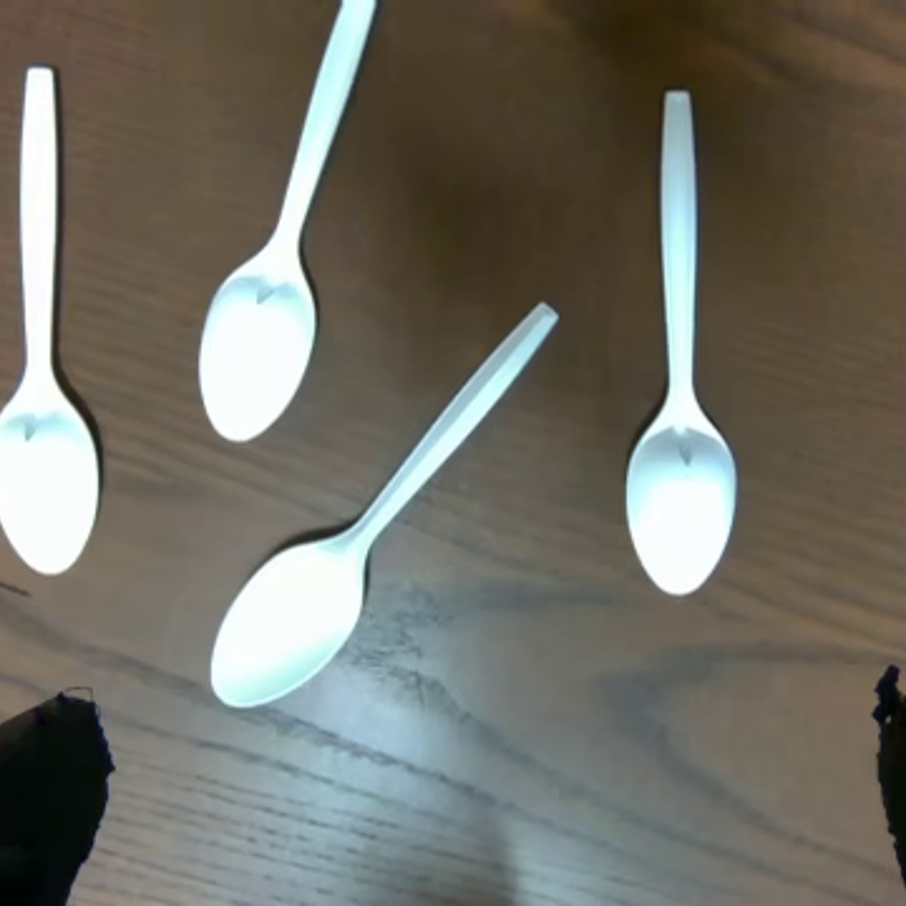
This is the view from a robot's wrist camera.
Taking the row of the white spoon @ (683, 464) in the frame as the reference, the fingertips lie below it.
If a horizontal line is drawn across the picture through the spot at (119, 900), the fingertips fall above it.
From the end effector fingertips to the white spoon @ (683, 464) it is 199 millimetres.
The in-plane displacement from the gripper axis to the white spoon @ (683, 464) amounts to 69 millimetres to the right and 54 millimetres down.
